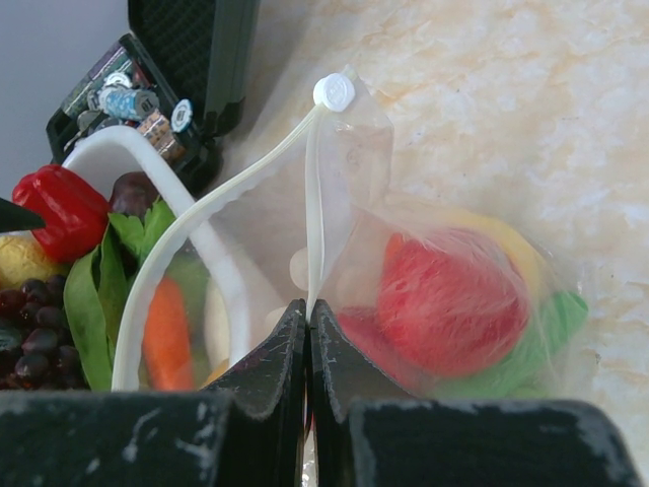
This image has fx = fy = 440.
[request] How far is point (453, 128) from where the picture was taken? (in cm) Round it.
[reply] 41
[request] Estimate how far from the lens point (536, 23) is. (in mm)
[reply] 404
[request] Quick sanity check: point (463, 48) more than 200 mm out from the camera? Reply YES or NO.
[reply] YES
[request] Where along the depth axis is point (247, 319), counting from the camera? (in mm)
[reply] 265
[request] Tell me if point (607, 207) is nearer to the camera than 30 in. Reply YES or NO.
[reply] YES
